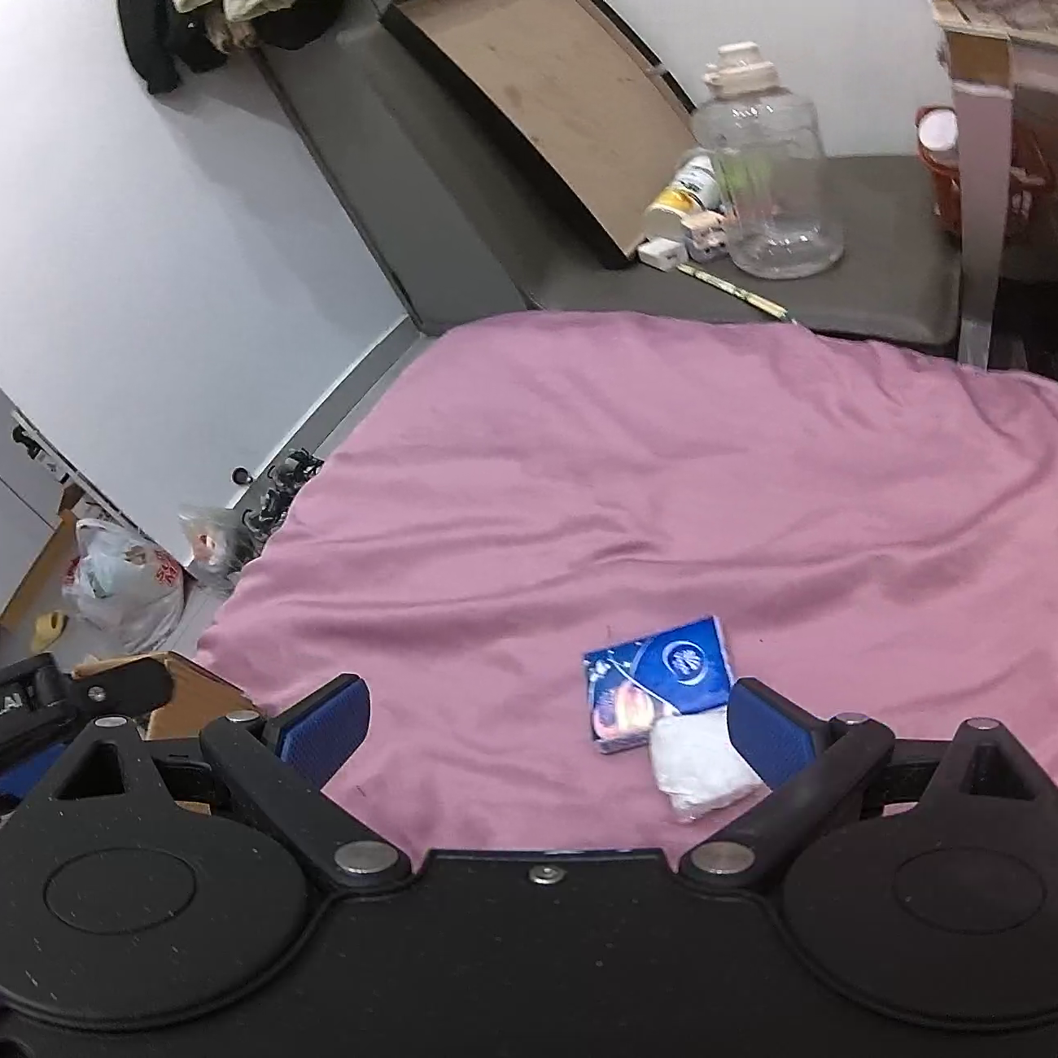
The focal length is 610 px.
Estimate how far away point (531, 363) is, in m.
0.49
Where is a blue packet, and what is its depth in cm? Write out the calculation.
Location: (666, 674)
Edges: (589, 706), (729, 664)
Apparent size = sqrt((729 - 589)**2 + (706 - 664)**2) = 146 px
Real size ~ 7.1 cm
Depth = focal length * real size / apparent size = 610 * 7.1 / 146 = 29.7 cm
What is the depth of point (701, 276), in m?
0.55
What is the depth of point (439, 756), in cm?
32.3
